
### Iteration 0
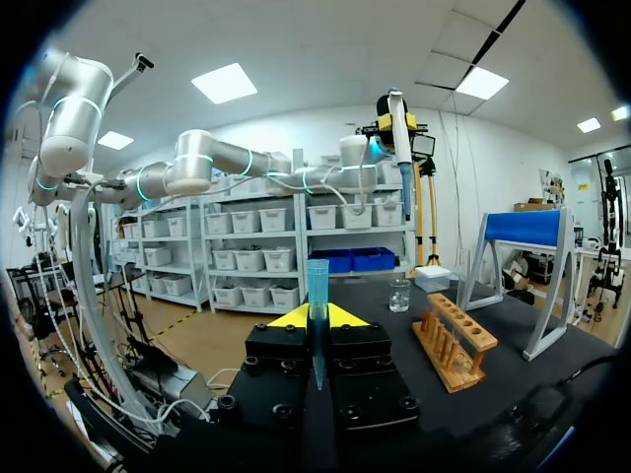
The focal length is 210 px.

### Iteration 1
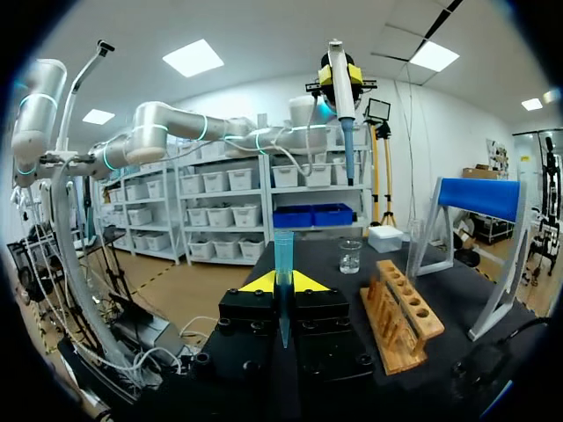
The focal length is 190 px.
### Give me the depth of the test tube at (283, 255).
99 mm

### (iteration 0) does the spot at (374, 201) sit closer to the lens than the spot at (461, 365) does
no

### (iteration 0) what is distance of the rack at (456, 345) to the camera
231 mm

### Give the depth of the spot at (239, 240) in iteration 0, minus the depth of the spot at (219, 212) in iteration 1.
575 mm

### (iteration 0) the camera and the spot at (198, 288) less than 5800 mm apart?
yes

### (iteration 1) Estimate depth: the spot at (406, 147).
2197 mm

